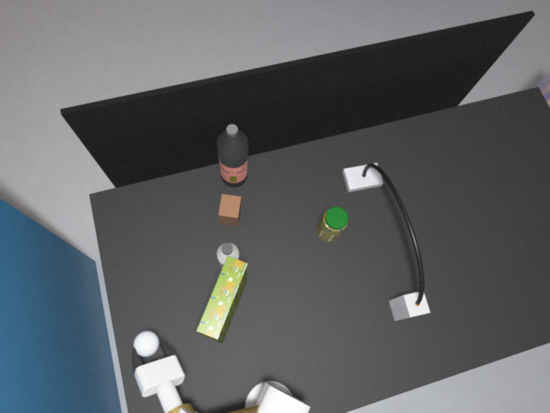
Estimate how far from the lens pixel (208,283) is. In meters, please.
Around 1.35 m
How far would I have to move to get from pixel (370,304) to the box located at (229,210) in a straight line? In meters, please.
Around 0.52 m
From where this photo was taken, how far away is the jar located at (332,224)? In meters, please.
Around 1.28 m
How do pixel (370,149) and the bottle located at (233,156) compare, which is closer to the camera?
The bottle located at (233,156)
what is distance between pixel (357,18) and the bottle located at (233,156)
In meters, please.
Around 1.88 m
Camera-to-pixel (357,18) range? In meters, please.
Around 2.71 m
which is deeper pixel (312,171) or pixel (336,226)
Pixel (312,171)
